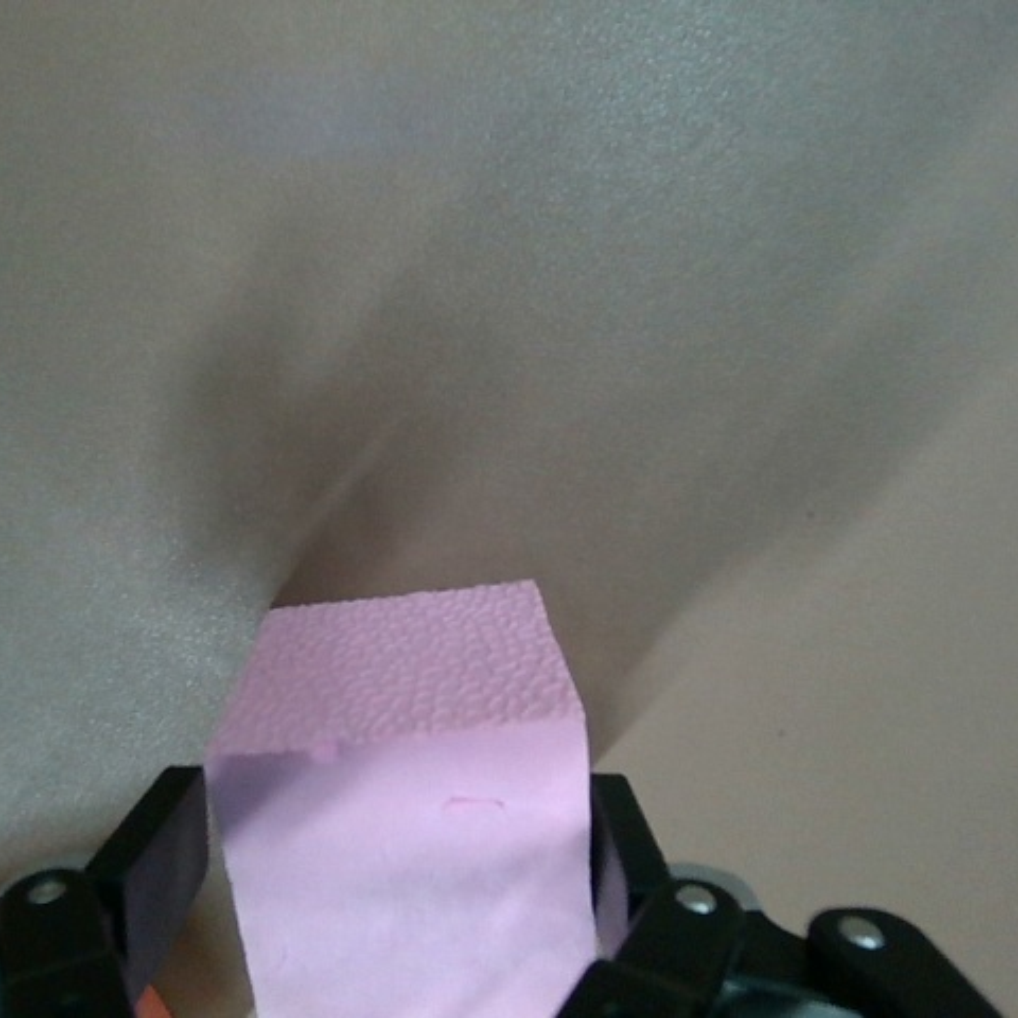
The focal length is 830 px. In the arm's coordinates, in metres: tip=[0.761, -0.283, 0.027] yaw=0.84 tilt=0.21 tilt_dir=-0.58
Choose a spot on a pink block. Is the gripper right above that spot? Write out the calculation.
Pink block: at (399, 826)
Going straight down, the gripper lands at: (396, 828)
Offset right in the image ≈ 0.001 m
Offset up in the image ≈ 0.021 m
Image right, in the arm's axes = (cos(yaw), sin(yaw)) = (cos(0.84), sin(0.84)) = (0.667, 0.745)
Image up, in the arm's axes = (-sin(yaw), cos(yaw)) = (-0.745, 0.667)
Move = offset right × image right + offset up × image up = 0.001 × (0.667, 0.745) + 0.021 × (-0.745, 0.667) = (-0.015, 0.015) m
New position = tip + move = (0.761, -0.283) + (-0.015, 0.015) = (0.746, -0.268) m
Distance to move = √((-0.015)² + 0.015²) = 0.021 m
Lined up (within 0.02 m)? 0.021 ≥ 0.02, so no
